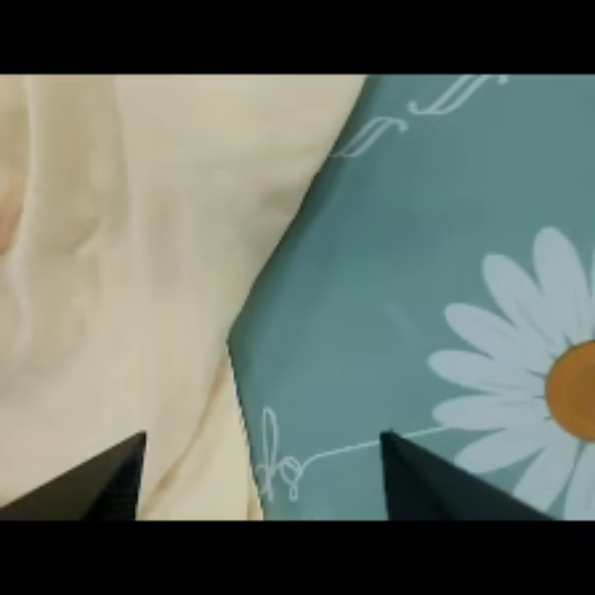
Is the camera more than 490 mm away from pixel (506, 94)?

No.

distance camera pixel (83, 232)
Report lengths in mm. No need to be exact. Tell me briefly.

Roughly 299 mm from the viewpoint.

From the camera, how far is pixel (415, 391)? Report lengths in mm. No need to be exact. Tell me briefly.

241 mm or so.

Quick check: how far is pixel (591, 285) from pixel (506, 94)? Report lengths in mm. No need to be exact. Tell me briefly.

Just about 71 mm.

